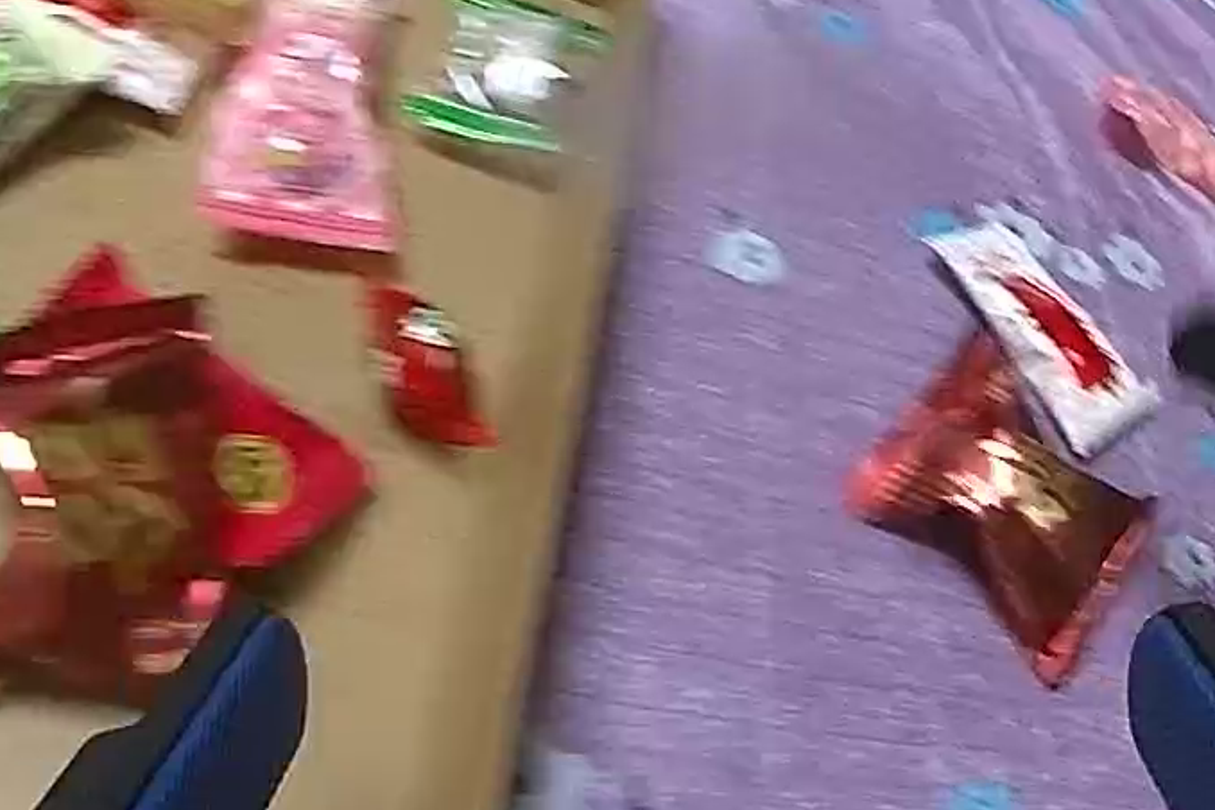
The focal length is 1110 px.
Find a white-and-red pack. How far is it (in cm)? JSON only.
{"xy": [1042, 319], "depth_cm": 30.0}
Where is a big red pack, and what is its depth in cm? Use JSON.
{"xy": [135, 479], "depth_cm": 15.2}
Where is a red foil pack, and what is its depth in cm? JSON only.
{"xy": [999, 508], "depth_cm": 24.5}
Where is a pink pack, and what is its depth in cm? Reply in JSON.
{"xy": [300, 101], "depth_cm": 22.7}
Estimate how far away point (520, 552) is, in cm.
17.4
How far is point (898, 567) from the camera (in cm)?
23.9
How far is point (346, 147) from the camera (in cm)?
23.0
